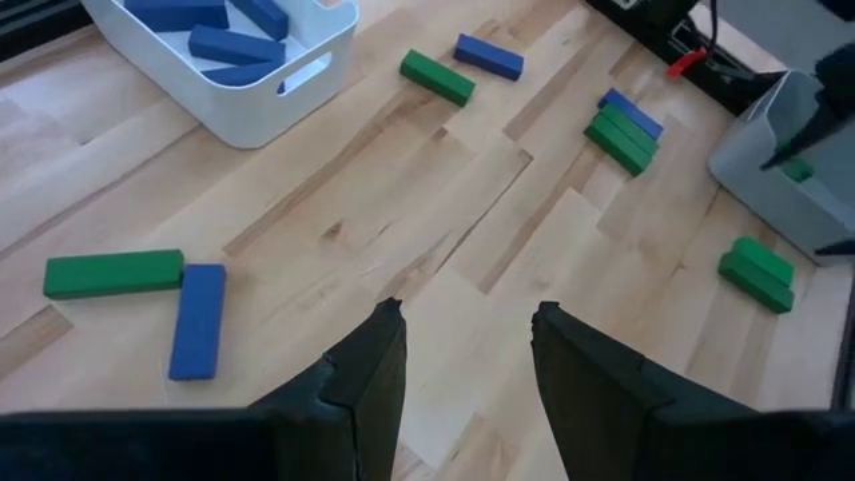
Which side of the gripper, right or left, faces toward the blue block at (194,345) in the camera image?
left
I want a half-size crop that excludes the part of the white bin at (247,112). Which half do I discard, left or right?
left
